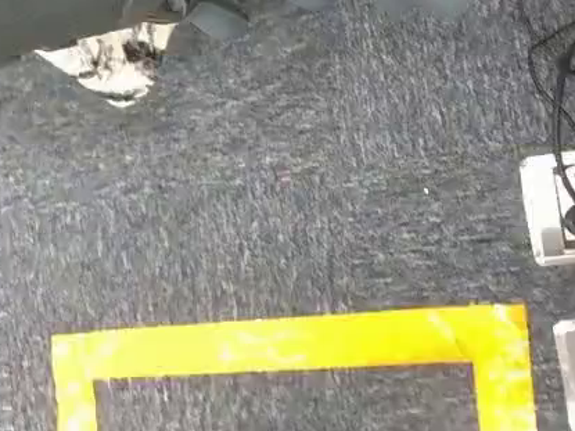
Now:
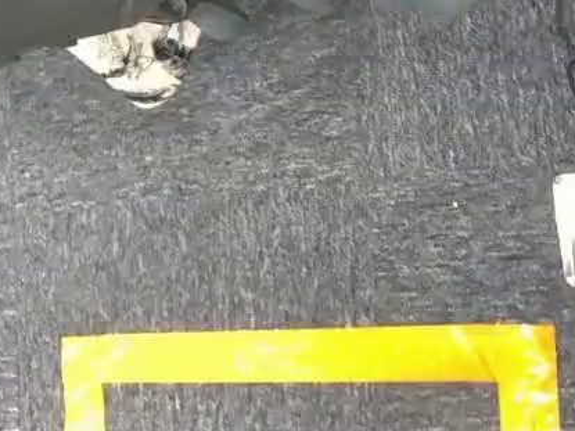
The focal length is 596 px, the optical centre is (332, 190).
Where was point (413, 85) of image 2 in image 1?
[382, 76]
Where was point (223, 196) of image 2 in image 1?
[202, 191]
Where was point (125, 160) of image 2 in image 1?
[106, 160]
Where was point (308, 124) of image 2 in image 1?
[281, 118]
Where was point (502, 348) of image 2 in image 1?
[476, 329]
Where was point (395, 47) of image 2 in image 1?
[363, 40]
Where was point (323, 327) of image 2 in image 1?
[303, 316]
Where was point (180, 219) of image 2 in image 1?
[162, 216]
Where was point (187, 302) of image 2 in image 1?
[171, 297]
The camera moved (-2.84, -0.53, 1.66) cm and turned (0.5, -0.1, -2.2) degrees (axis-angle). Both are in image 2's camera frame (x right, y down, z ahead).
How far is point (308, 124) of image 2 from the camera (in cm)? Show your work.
In image 1: (281, 118)
Lens distortion: small
Without the rotation = (281, 118) rotated by (-0.5, 0.1, 2.2) degrees = (285, 121)
Parallax in x = 285 − 308 = -23 px
Pixels from centre = 285 − 332 = -47 px
Depth = (focal length × move right − pixels from centre × move ahead) ÷ parallax = (596 × (-2.84) − (-47) × 1.66) ÷ (-23) = (-1692.64 − (-78.02)) ÷ (-23) = -1614.62 ÷ (-23) = 70.2 cm
